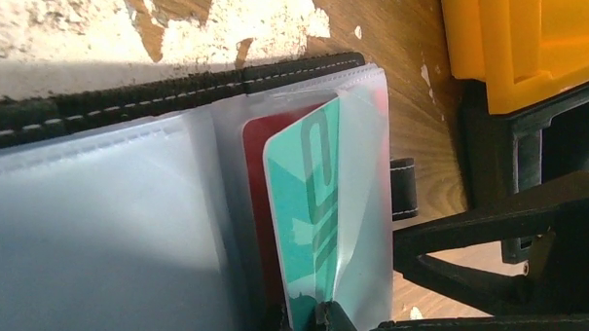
> Would a small pan to the left move the orange bin at 529,17 closer to the edge of the picture?
yes
> If arms enter from the left and right edges of the photo and the nearer arm always does the grasp, should the right arm take the orange bin at 529,17?
yes
